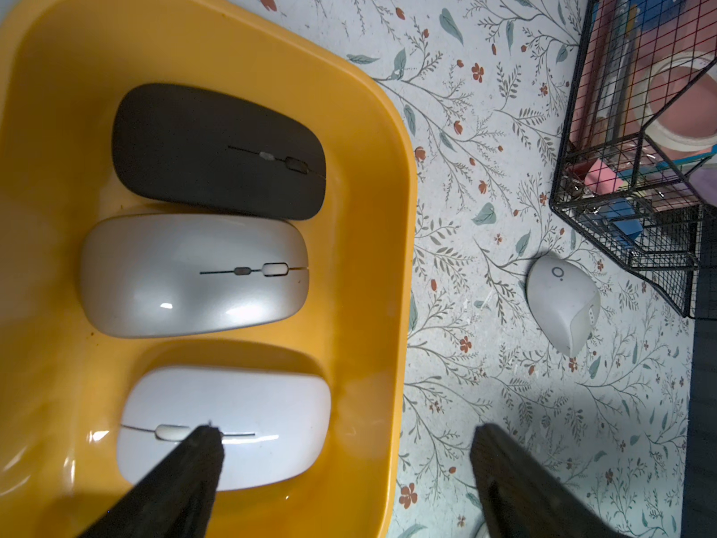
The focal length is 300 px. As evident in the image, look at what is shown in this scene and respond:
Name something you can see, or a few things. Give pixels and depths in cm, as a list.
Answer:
- flat white mouse (239,410): 15.0 cm
- black mouse (215,149): 14.9 cm
- silver mouse (192,274): 14.0 cm

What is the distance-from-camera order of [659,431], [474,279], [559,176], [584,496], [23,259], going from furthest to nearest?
[659,431]
[584,496]
[559,176]
[474,279]
[23,259]

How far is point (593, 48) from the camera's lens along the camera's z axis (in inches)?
14.68

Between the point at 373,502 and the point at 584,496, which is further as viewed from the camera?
the point at 584,496

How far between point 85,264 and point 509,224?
32.7 cm

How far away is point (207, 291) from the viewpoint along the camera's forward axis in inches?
5.65

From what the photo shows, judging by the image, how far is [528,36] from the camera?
328mm

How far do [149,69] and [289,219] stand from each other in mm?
94

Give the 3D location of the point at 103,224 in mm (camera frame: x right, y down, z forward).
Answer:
(-119, -19, 134)

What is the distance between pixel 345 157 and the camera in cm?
19.0

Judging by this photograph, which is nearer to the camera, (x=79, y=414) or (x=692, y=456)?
(x=79, y=414)

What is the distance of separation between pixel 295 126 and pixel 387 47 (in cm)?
12.0

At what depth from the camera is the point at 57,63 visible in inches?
4.01

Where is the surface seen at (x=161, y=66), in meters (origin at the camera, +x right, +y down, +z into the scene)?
(-0.091, -0.088, 0.135)

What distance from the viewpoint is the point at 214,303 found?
146 millimetres

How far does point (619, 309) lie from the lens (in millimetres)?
422

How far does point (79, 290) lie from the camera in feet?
0.440

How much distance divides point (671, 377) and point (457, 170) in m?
0.525
